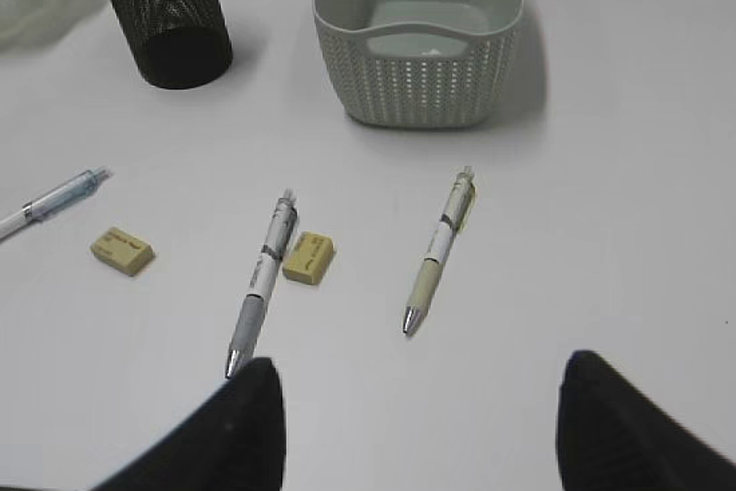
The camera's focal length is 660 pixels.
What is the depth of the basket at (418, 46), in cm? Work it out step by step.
True size ≈ 13.1 cm
Edges: (323, 50), (513, 50)
Size in pixels = 513 - 323 = 190 px
Distance = focal length * true size / size in pixels = 660 * 13.1 / 190 = 45.5 cm
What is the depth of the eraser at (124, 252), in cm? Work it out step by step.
True size ≈ 3.3 cm
Edges: (100, 238), (146, 264)
Size in pixels = sqrt((146 - 100)^2 + (264 - 238)^2) = 53 px
Distance = focal length * true size / size in pixels = 660 * 3.3 / 53 = 41.1 cm
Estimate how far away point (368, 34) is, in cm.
43.0
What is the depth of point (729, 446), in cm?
35.1
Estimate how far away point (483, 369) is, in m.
0.377
